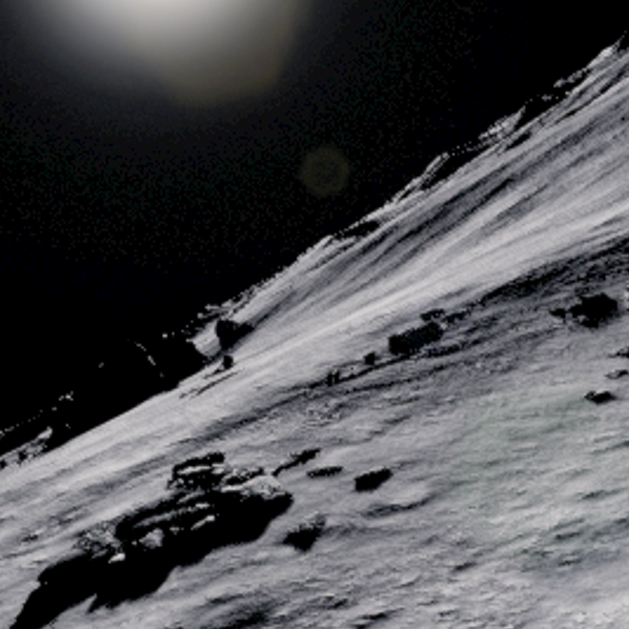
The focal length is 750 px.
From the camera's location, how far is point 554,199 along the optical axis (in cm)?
6342

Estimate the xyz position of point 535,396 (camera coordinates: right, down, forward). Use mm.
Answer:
(5049, 1796, 16900)

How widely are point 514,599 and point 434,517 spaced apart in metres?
3.55

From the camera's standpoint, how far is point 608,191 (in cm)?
4828

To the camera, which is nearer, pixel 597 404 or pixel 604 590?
pixel 604 590

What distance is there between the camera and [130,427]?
42.7m

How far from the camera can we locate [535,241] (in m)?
41.0

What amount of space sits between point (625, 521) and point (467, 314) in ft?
60.9

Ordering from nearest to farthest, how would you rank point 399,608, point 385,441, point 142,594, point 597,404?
1. point 399,608
2. point 142,594
3. point 597,404
4. point 385,441

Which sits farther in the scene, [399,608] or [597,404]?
[597,404]

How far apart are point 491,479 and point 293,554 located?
3.59 metres

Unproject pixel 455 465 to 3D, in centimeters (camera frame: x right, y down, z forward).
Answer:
(275, 280, 1450)

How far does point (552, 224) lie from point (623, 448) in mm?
37269

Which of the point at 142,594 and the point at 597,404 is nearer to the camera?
the point at 142,594

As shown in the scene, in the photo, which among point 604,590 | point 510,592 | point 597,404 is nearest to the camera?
point 604,590

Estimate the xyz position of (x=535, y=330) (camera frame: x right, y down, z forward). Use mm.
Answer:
(6817, 432, 22634)

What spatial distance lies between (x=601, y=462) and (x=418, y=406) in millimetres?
7565

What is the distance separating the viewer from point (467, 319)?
2742 cm

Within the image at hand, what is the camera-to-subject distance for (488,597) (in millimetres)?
9300

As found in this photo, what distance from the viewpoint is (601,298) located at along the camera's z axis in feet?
75.0

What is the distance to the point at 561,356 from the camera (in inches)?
756

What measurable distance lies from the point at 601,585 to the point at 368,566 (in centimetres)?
392

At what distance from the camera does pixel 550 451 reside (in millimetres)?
13589
